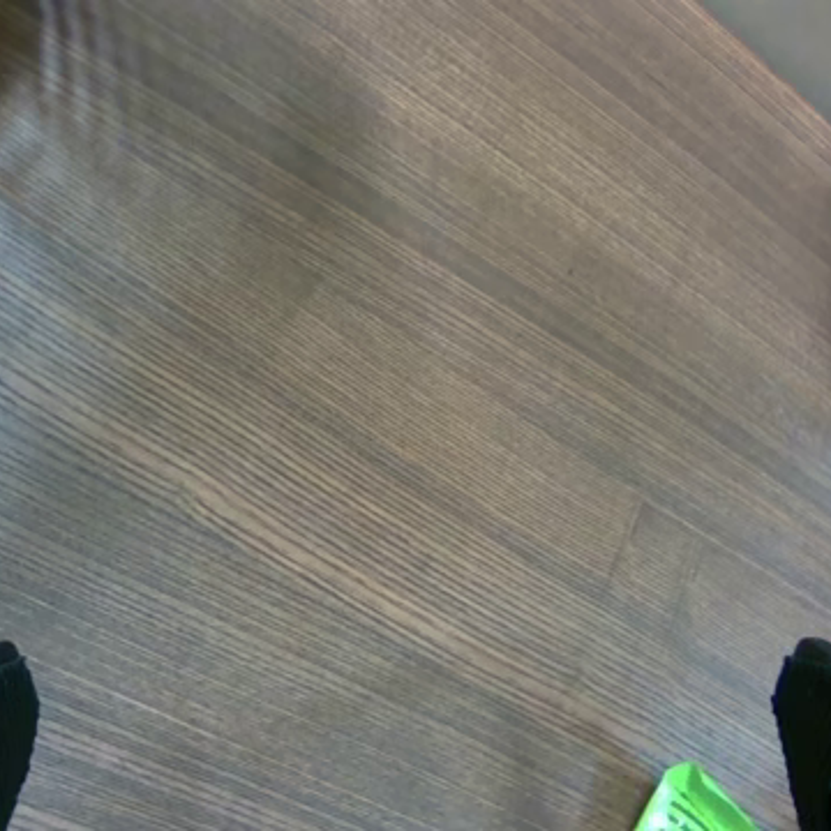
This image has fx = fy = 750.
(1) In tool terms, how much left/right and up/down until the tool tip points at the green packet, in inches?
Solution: right: 3.9 inches, down: 6.6 inches
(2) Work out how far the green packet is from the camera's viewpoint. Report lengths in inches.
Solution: approx. 10.7 inches
